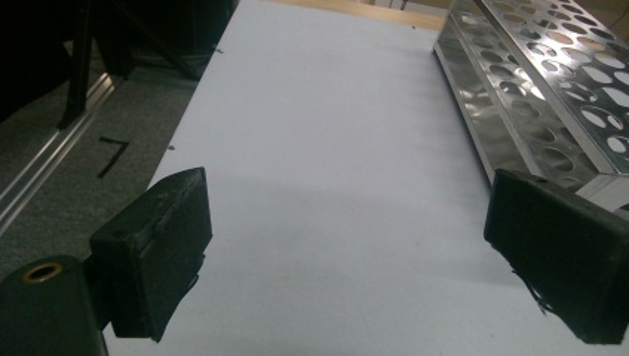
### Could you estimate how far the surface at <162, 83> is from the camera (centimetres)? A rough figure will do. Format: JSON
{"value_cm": 137}

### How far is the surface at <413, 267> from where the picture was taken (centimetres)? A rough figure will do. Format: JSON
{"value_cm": 17}

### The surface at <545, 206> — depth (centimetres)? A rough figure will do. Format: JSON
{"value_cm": 8}

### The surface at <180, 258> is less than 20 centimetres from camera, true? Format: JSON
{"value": true}

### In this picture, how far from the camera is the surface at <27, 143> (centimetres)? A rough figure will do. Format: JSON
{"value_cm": 105}

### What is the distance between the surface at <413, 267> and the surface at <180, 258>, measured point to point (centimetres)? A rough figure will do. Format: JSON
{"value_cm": 13}

